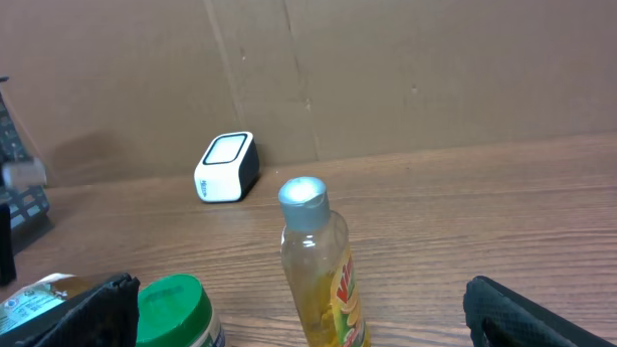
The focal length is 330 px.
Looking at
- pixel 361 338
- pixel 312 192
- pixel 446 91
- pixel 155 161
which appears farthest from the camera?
pixel 155 161

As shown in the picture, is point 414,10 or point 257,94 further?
point 257,94

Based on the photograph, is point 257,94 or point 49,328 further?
point 257,94

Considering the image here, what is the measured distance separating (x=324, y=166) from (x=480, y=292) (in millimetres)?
553

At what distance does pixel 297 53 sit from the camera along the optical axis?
57.9cm

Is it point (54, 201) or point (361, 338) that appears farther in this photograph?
point (54, 201)

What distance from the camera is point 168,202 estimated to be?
24.82 inches

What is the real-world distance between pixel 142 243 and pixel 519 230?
522mm

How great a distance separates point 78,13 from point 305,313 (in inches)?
29.33

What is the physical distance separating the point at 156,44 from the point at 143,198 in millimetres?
312

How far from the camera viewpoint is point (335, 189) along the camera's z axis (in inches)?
21.36

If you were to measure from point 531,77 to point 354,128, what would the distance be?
0.972 feet

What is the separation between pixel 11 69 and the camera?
0.75 metres

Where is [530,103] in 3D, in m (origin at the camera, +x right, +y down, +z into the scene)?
(0.365, -0.116, 0.530)

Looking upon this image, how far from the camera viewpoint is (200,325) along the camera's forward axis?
0.25 m

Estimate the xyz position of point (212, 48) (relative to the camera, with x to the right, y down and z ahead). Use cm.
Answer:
(-18.1, -23.5, 61.1)

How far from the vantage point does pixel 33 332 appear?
0.06m

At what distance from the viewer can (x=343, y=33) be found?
0.55 m

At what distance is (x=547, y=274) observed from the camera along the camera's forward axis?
30.3 centimetres

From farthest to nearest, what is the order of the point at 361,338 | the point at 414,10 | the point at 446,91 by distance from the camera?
the point at 446,91, the point at 414,10, the point at 361,338

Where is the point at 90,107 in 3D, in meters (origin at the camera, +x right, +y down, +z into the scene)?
(-0.499, -0.153, 0.742)

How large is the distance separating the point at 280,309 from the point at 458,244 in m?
0.21

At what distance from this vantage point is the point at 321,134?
2.096ft
